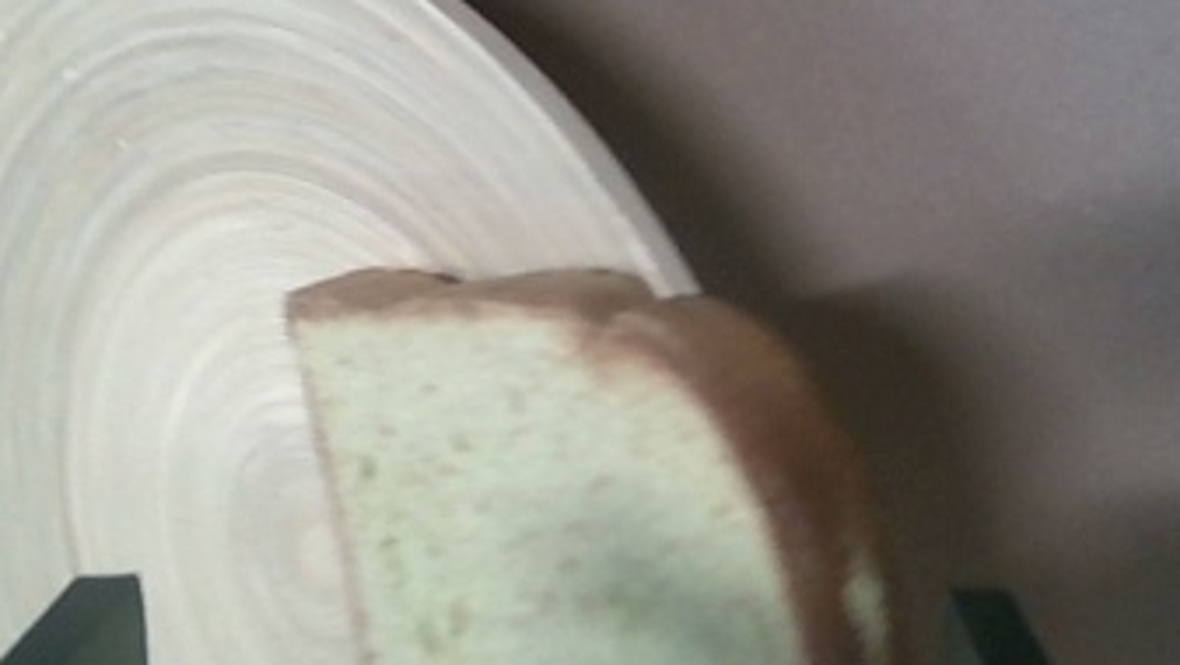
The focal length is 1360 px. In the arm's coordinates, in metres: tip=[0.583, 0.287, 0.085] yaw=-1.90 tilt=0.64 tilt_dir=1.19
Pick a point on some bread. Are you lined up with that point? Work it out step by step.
Bread: pixel (632, 635)
Going straight down, the gripper lands at: (705, 540)
Offset right in the image ≈ -0.018 m
Offset up in the image ≈ -0.022 m
Image right, in the arm's axes = (cos(yaw), sin(yaw)) = (cos(-1.90), sin(-1.90)) = (-0.323, -0.946)
Image up, in the arm's axes = (-sin(yaw), cos(yaw)) = (0.946, -0.323)
Move = offset right × image right + offset up × image up = -0.018 × (-0.323, -0.946) + (-0.022) × (0.946, -0.323) = (-0.015, 0.024) m
New position = tip + move = (0.583, 0.287) + (-0.015, 0.024) = (0.568, 0.311) m
Length of the move = √((-0.015)² + 0.024²) = 0.028 m
Lined up (within 0.02 m)? 0.028 ≥ 0.02, so no
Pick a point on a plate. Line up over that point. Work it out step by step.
Plate: pixel (190, 110)
Going straight down, the gripper lands at: (705, 540)
Offset right in the image ≈ -0.163 m
Offset up in the image ≈ 0.053 m
Image right, in the arm's axes = (cos(yaw), sin(yaw)) = (cos(-1.90), sin(-1.90)) = (-0.323, -0.946)
Image up, in the arm's axes = (-sin(yaw), cos(yaw)) = (0.946, -0.323)
Move = offset right × image right + offset up × image up = -0.163 × (-0.323, -0.946) + 0.053 × (0.946, -0.323) = (0.103, 0.137) m
New position = tip + move = (0.583, 0.287) + (0.103, 0.137) = (0.686, 0.424) m
Length of the move = √(0.103² + 0.137²) = 0.171 m
Lined up before moving (within 0.02 m)? 0.171 ≥ 0.02, so no
